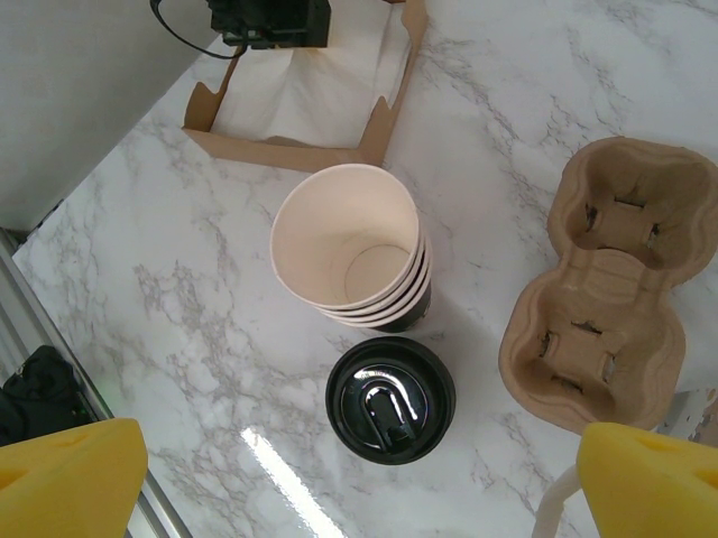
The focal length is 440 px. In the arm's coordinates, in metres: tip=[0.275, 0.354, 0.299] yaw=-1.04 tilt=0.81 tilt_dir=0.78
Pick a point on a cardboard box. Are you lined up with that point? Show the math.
Cardboard box: at (275, 151)
Spot straight below the gripper: (452, 435)
Error right in the image ≈ -0.151 m
Error up in the image ≈ 0.261 m
Image right, in the arm's axes = (cos(yaw), sin(yaw)) = (cos(-1.04), sin(-1.04)) = (0.506, -0.862)
Image up, in the arm's axes = (-sin(yaw), cos(yaw)) = (0.862, 0.506)
Move = error right × image right + error up × image up = -0.151 × (0.506, -0.862) + 0.261 × (0.862, 0.506) = (0.149, 0.262) m
Goal = tip + move = (0.275, 0.354) + (0.149, 0.262) = (0.424, 0.616) m
Length of the move = √(0.149² + 0.262²) = 0.301 m
Lined up (within 0.02 m)? 0.301 ≥ 0.02, so no
